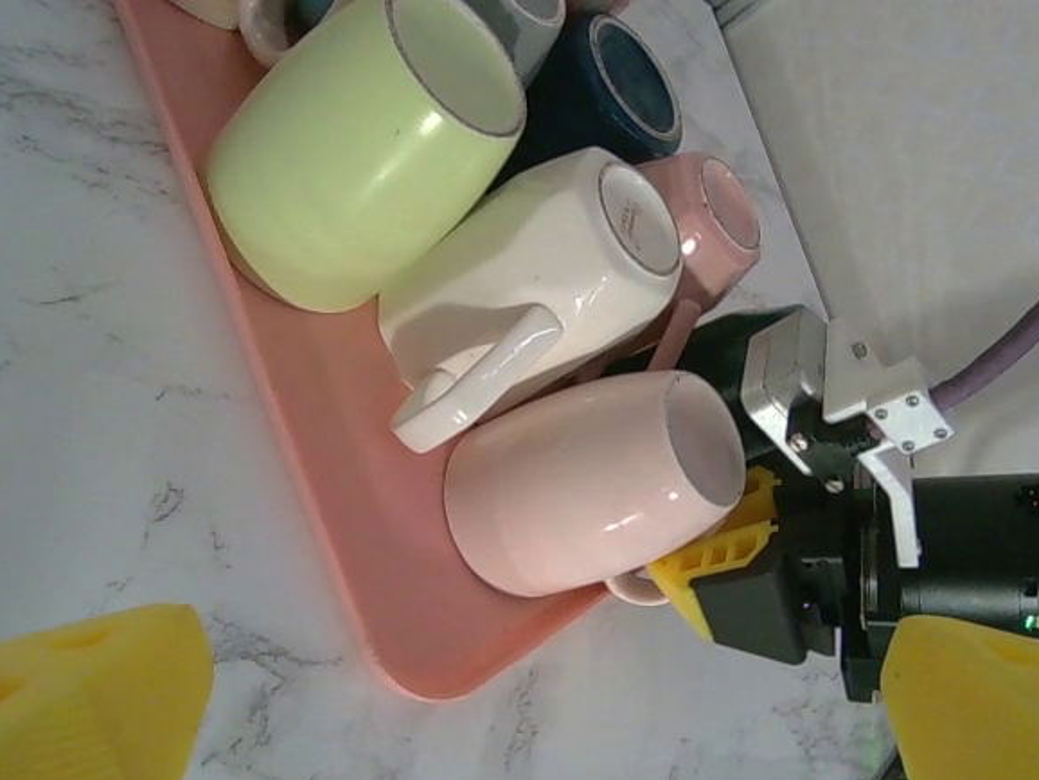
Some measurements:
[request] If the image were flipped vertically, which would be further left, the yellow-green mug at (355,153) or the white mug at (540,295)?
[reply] the yellow-green mug
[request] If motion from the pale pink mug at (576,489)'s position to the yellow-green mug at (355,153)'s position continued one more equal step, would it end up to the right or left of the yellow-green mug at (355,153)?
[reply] left
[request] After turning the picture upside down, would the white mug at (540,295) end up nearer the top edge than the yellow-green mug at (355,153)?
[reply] yes
